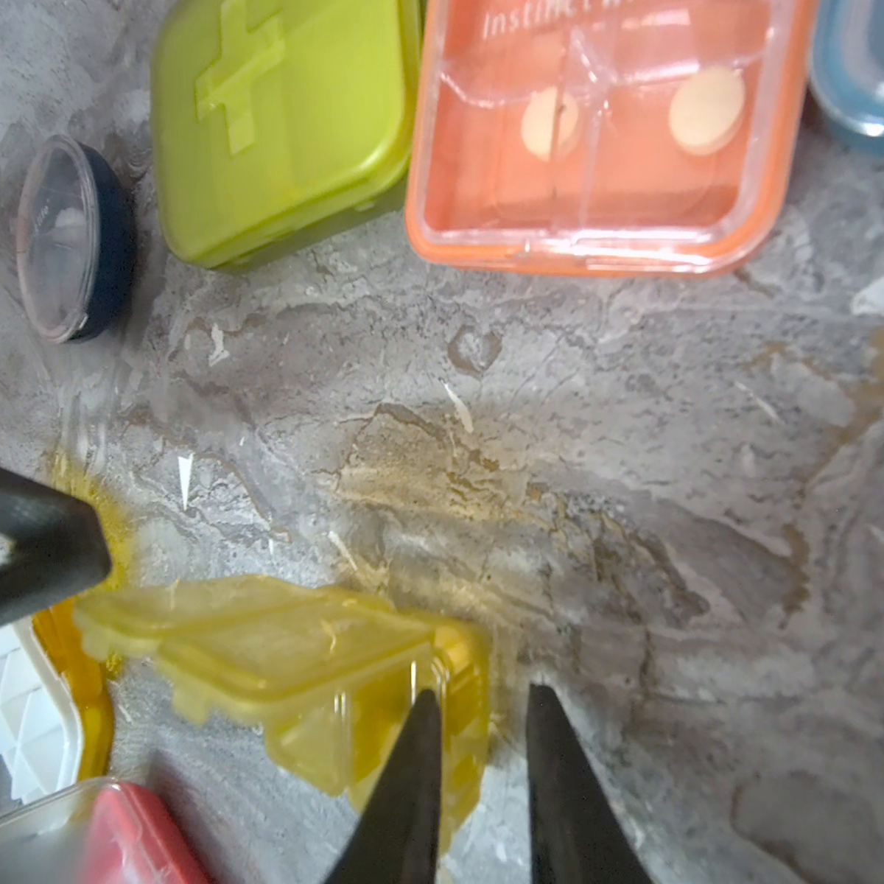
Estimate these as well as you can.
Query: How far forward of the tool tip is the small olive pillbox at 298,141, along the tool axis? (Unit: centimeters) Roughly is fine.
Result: 7 centimeters
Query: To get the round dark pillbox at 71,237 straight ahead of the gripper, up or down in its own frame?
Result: up
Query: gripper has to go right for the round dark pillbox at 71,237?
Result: no
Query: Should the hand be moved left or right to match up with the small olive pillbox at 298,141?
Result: left
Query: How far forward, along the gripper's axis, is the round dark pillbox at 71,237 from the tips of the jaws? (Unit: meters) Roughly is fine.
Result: 0.14 meters
